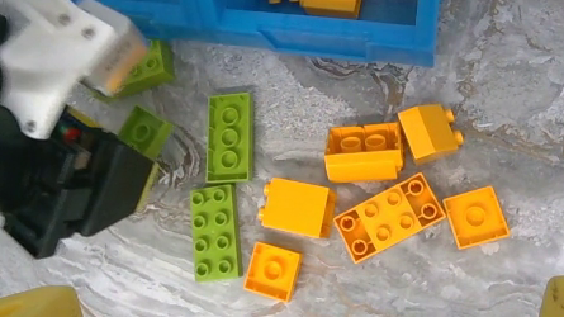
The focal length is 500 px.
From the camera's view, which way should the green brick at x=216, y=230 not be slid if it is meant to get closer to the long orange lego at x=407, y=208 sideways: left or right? Left.
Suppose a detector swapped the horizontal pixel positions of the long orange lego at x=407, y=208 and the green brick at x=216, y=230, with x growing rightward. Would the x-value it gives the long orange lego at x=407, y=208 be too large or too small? Too small.
